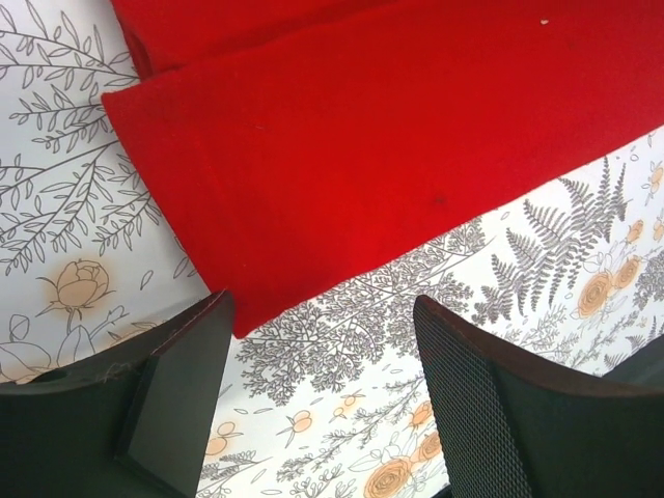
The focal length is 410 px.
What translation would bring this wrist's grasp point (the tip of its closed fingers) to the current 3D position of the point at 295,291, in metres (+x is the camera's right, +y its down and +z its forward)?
(-0.011, -0.001, 0.028)

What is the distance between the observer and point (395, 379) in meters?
0.246

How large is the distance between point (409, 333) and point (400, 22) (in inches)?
6.24

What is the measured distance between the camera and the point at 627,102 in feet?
0.778

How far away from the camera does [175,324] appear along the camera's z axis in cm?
10.9

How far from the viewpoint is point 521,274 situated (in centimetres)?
26.5

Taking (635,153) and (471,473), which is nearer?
(471,473)

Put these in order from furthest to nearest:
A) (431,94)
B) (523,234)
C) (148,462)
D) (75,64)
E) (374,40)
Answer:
(523,234) > (431,94) > (374,40) > (75,64) > (148,462)

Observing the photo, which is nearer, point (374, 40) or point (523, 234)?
point (374, 40)

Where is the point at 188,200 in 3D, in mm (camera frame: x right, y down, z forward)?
(-49, -19, 146)

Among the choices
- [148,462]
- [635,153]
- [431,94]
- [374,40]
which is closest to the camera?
[148,462]

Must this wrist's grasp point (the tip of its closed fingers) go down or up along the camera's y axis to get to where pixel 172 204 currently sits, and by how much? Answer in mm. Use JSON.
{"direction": "up", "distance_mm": 35}

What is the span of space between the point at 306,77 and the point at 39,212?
4.00 inches

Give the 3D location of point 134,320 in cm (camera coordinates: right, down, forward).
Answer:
(-7.5, 2.6, 15.9)

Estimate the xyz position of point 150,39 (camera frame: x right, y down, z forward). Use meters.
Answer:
(-0.053, -0.065, 0.124)

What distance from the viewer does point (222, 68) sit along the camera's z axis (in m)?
0.134

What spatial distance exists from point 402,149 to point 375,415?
16.2 cm

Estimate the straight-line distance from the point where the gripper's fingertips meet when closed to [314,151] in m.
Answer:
0.058

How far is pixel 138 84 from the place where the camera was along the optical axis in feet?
0.405

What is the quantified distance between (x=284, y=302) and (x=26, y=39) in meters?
0.124

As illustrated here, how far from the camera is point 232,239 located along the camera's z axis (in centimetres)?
15.8

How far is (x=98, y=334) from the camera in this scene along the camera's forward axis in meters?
0.155

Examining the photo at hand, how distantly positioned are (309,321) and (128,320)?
0.081 m

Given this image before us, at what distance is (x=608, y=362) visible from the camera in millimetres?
381

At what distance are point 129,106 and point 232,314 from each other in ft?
0.264

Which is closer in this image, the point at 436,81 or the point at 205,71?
the point at 205,71

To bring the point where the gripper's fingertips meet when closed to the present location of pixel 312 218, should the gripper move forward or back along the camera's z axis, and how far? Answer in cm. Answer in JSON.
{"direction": "forward", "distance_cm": 1.9}
